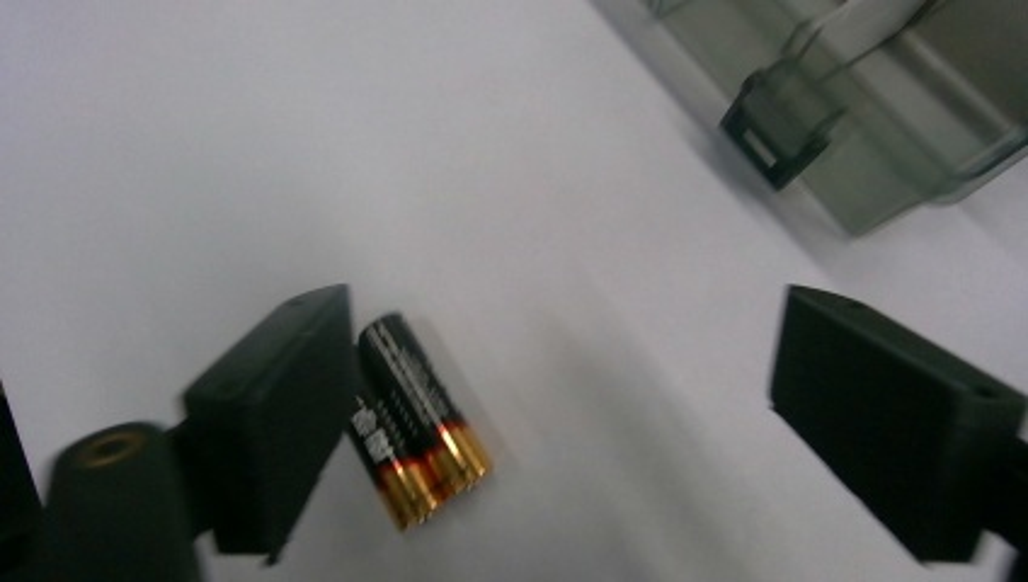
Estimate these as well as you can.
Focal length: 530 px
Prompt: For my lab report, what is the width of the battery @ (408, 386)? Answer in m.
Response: 0.014m.

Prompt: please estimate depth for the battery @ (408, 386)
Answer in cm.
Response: 13.4cm.

